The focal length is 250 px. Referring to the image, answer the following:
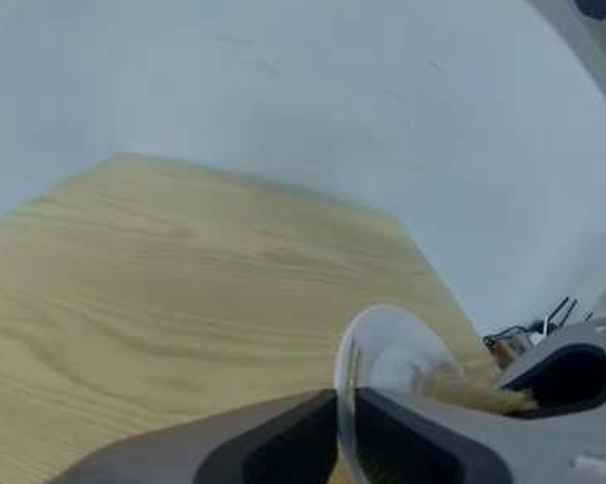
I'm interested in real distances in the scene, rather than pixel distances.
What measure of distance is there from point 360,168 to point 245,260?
318mm

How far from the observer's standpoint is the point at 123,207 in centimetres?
28.0

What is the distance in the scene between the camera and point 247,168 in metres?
0.47

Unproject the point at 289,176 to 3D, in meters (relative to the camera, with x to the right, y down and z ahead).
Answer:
(-0.026, -0.127, 0.477)

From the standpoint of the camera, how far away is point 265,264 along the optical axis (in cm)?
26.0

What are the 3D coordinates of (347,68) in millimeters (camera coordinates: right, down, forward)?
(69, -302, 380)

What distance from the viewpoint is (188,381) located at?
0.14 m

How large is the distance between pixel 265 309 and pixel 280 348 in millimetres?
41

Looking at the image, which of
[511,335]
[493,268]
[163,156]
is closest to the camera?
[163,156]

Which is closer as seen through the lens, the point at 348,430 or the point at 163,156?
the point at 348,430

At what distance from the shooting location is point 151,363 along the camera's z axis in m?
0.14

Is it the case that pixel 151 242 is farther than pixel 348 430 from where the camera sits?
Yes

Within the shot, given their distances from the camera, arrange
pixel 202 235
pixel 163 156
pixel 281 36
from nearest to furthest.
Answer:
pixel 202 235, pixel 281 36, pixel 163 156

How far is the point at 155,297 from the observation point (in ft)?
0.61

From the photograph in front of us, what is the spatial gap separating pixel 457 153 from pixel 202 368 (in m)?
0.56

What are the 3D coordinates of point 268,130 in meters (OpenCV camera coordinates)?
(-0.065, -0.201, 0.433)

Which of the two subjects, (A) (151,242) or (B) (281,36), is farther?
(B) (281,36)

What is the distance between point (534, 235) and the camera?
540 mm

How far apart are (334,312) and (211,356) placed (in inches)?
4.55

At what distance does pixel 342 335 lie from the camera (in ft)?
0.67

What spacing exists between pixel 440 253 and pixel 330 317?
0.47 metres

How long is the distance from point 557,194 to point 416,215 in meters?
0.46

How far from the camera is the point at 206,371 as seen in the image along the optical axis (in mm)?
148
